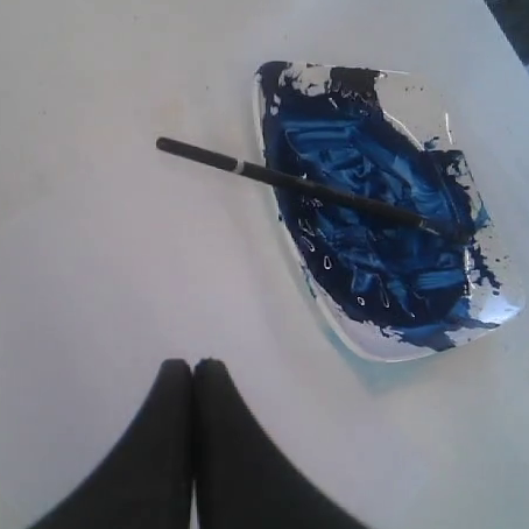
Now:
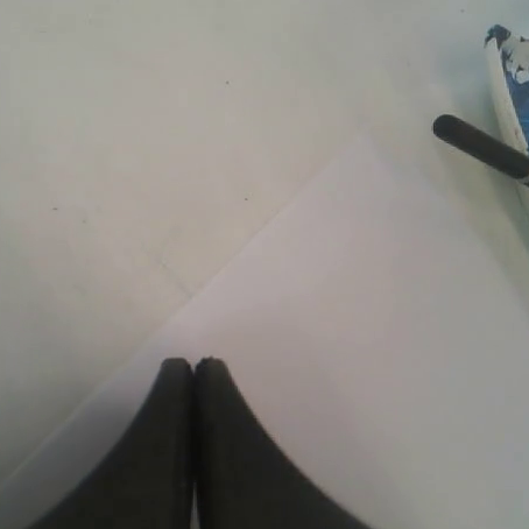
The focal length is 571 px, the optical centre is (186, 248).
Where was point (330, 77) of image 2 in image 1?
[128, 102]
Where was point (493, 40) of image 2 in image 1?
[259, 75]
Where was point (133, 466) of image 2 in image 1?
on the gripper
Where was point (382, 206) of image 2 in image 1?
[140, 186]
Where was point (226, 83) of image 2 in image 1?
[41, 112]
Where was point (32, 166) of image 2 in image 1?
out of view
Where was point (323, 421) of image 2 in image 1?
[49, 295]
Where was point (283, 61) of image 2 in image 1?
[91, 94]
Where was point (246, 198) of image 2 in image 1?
[35, 182]
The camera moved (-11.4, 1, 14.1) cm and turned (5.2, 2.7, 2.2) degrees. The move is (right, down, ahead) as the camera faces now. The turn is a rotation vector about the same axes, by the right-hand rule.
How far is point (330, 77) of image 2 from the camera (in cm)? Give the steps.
Match in image 1: (128, 102)
Lens distortion: small
With the camera's turn undone = (128, 102) rotated by (-5.2, -2.7, -2.2) degrees = (97, 158)
Parallax in x = 97 − 330 = -233 px
Pixels from centre = 97 − 186 = -89 px
Depth = (focal length × move right − pixels from centre × move ahead) / parallax = (571 × (-11.4) − (-89) × 14.1) / (-233) = (-6509.4 − (-1254.9)) / (-233) = -5254.5 / (-233) = 22.6 cm
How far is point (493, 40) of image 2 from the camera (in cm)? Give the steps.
Match in image 1: (259, 75)
Lens distortion: small
With the camera's turn undone = (259, 75) rotated by (-5.2, -2.7, -2.2) degrees = (225, 129)
Parallax in x = 225 − 493 = -268 px
Pixels from centre = 225 − 186 = 39 px
Depth = (focal length × move right − pixels from centre × move ahead) / parallax = (571 × (-11.4) − 39 × 14.1) / (-268) = (-6509.4 − 549.9) / (-268) = -7059.3 / (-268) = 26.3 cm
